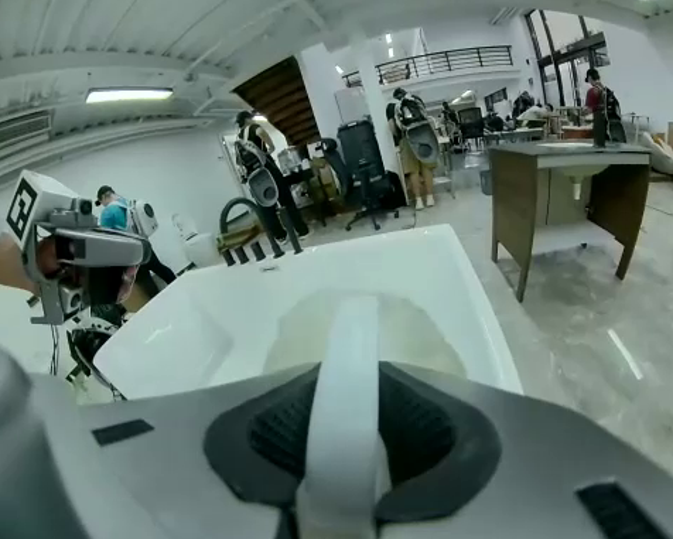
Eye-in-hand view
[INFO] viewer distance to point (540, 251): 3.5ft
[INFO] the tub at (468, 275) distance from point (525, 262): 2.2ft
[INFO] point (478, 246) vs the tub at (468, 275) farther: point (478, 246)
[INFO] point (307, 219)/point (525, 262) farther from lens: point (307, 219)
